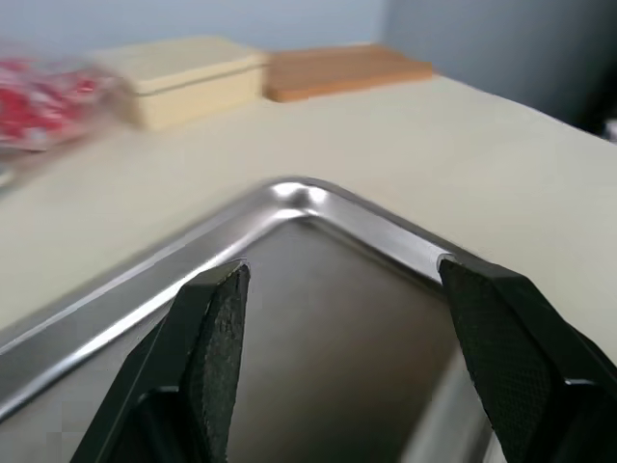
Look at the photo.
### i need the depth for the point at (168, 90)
roughly 40.8 centimeters

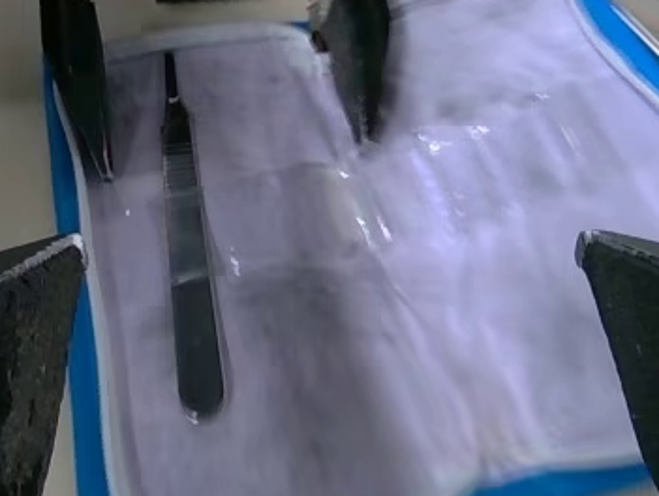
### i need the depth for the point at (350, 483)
roughly 16.5 centimeters

